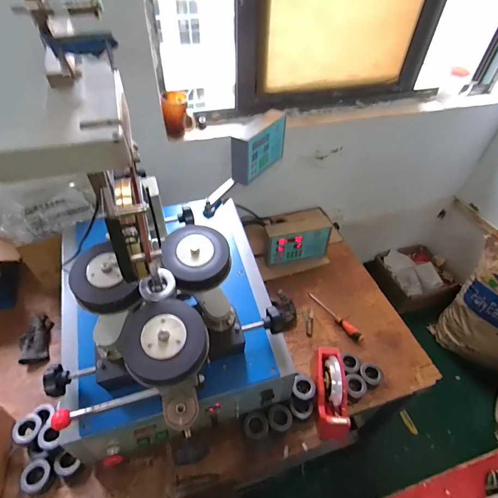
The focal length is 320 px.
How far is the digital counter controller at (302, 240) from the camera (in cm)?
115.2
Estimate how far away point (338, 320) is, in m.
1.013
